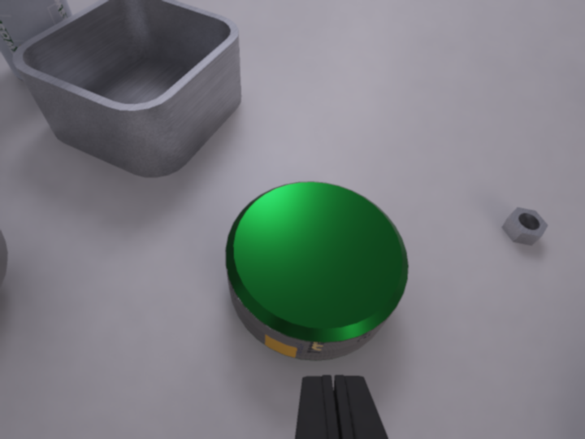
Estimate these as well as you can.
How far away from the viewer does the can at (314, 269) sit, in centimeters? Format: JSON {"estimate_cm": 16.6}
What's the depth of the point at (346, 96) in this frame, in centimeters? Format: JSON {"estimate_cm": 29.6}
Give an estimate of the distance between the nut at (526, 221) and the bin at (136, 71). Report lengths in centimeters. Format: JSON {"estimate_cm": 29.2}
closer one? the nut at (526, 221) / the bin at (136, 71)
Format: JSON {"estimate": "nut"}
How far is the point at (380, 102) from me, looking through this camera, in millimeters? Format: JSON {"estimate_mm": 294}
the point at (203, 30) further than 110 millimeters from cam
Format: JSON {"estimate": true}
